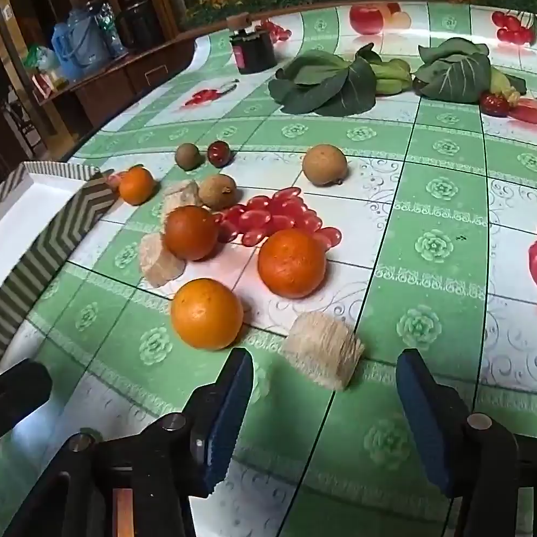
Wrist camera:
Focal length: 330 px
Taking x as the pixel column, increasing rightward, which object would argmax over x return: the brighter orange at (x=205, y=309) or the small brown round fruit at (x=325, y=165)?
the small brown round fruit
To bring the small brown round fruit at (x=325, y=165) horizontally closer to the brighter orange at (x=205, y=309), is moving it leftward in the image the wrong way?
no
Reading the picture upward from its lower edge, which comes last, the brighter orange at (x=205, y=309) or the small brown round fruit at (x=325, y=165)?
the small brown round fruit
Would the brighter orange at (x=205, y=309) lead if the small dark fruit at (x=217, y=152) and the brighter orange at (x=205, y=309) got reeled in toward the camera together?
yes
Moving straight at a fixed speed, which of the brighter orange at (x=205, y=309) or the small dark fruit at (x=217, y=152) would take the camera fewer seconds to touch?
the brighter orange
